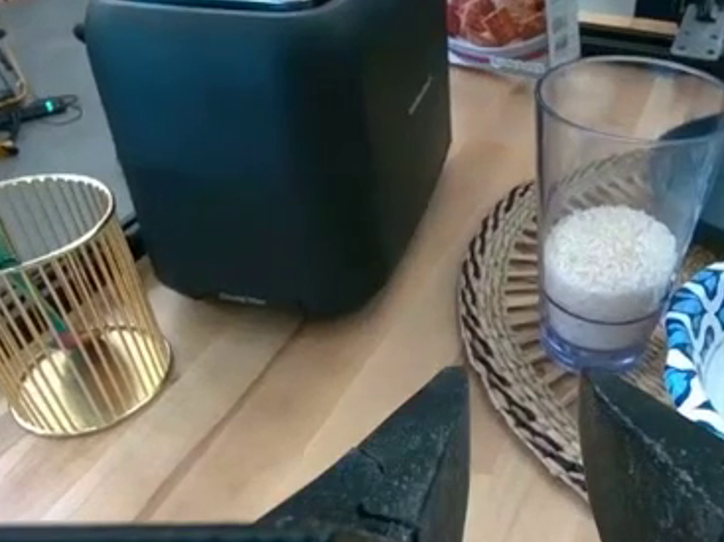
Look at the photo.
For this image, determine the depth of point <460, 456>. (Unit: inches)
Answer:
3.3 inches
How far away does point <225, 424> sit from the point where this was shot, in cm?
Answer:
33.7 centimeters
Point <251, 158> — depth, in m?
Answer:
0.320 meters
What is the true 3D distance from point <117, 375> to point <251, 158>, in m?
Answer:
0.132 meters
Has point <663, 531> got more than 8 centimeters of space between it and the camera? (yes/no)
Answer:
No
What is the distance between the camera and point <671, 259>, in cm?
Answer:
27.6 centimeters
